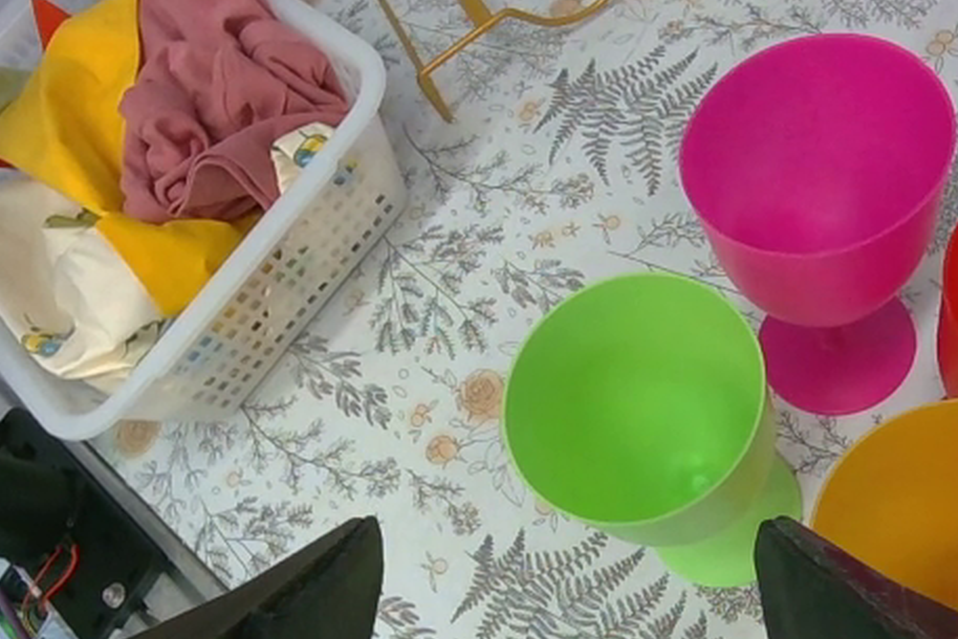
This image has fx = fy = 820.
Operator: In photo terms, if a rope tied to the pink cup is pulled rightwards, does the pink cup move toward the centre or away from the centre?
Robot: Away from the centre
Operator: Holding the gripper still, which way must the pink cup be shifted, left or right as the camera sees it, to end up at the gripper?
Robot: Left
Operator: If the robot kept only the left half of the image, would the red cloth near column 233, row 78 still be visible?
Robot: Yes
